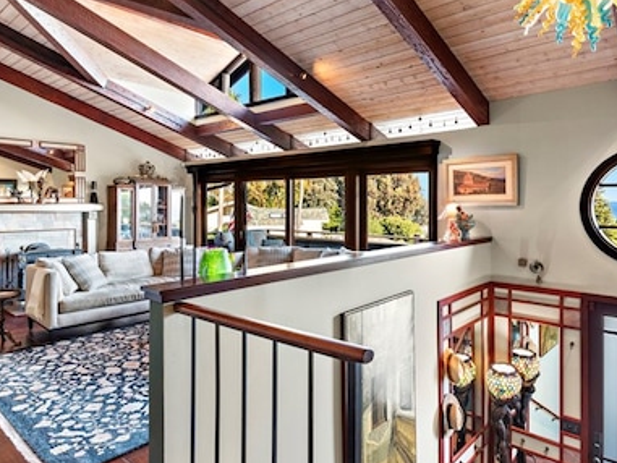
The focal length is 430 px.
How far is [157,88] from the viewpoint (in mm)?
6681

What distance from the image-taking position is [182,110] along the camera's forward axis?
710cm

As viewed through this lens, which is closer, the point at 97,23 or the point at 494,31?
the point at 494,31

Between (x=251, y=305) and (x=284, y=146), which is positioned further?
(x=284, y=146)

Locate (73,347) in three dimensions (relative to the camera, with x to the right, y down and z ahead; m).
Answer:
(-2.43, 1.19, 4.87)

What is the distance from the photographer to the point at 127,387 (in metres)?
3.77

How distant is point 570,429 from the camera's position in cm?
411

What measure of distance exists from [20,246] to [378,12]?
251 inches

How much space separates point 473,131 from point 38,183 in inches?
260

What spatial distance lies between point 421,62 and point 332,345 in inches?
131

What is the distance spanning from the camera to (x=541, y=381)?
14.3 feet

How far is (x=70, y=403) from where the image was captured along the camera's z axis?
11.5 ft

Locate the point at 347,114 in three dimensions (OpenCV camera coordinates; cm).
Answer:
(49, -142, 506)

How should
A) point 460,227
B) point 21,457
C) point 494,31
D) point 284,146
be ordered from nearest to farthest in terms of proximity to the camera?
1. point 21,457
2. point 494,31
3. point 460,227
4. point 284,146

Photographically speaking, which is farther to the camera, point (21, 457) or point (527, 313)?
point (527, 313)

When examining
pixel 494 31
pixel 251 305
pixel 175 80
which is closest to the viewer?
pixel 251 305

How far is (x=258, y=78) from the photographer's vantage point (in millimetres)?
6160

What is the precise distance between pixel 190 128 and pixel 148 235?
2.34m

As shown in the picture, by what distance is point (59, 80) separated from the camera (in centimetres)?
681

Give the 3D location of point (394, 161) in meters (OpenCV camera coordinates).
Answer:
(1.11, -0.90, 5.34)

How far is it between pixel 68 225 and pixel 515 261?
6.83 metres

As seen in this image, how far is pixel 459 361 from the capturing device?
13.2 feet

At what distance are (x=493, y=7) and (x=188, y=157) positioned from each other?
663 centimetres
